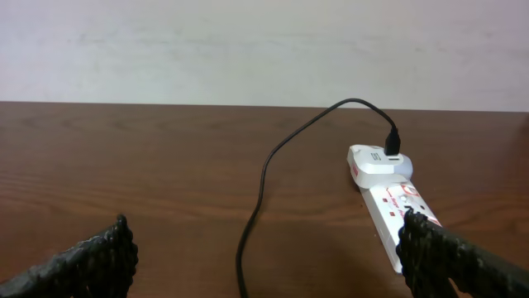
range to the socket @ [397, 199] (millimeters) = 303
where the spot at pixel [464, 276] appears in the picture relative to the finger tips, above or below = below
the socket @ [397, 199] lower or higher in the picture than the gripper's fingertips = higher
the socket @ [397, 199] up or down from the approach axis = down
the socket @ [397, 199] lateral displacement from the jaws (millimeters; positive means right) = 152
